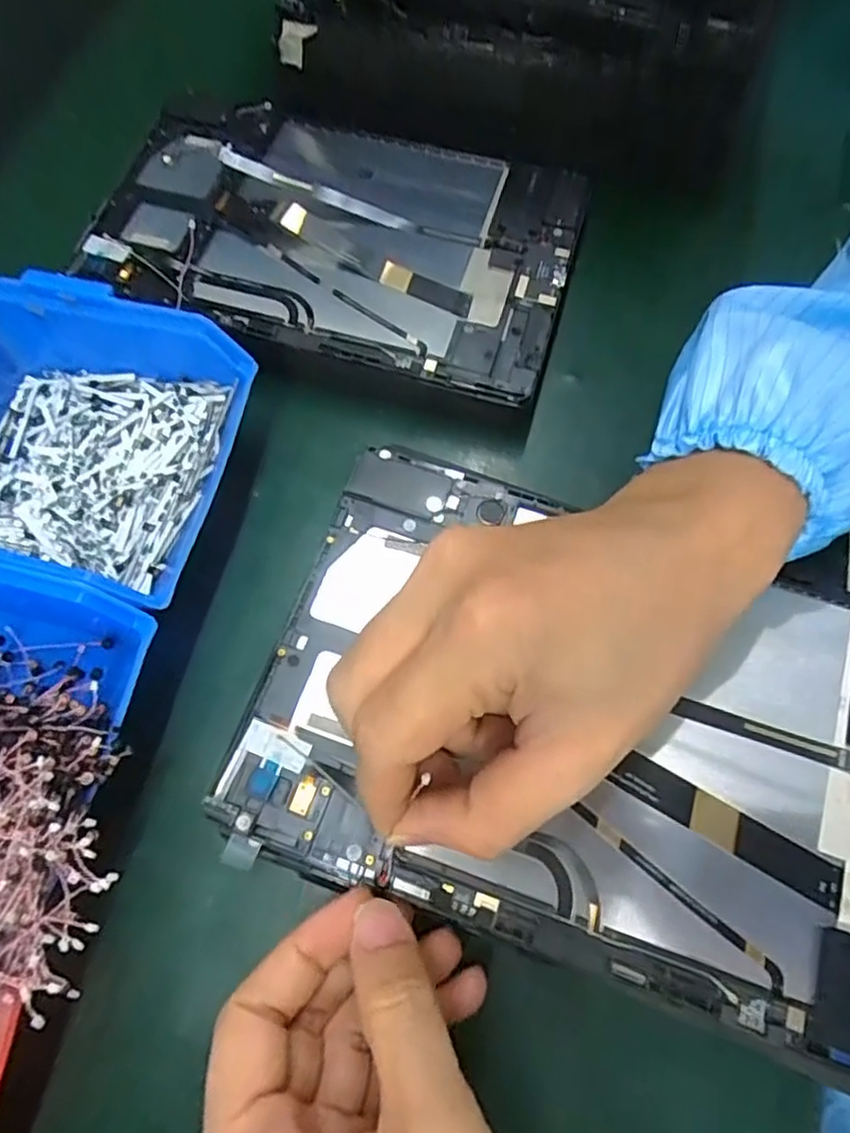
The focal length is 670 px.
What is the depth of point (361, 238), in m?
0.33
